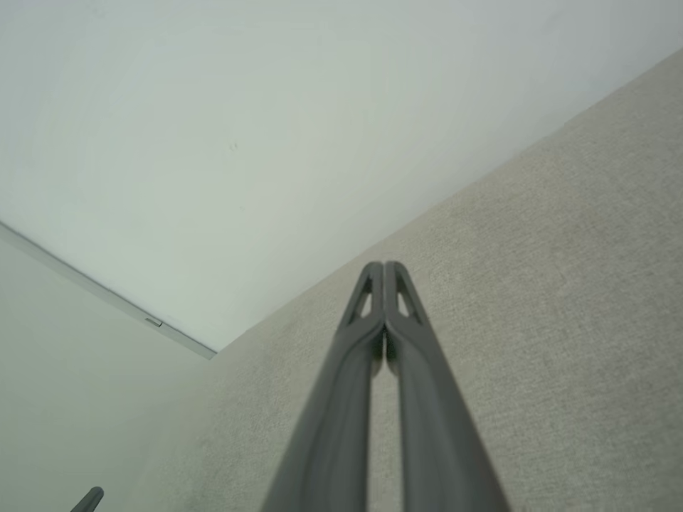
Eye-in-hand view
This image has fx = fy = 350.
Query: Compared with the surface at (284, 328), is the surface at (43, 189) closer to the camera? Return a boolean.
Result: False
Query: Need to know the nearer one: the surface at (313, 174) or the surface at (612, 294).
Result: The surface at (612, 294)
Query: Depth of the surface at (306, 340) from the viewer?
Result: 46.8cm
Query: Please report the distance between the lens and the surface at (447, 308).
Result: 29.6cm
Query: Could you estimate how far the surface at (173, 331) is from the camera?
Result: 115.5cm
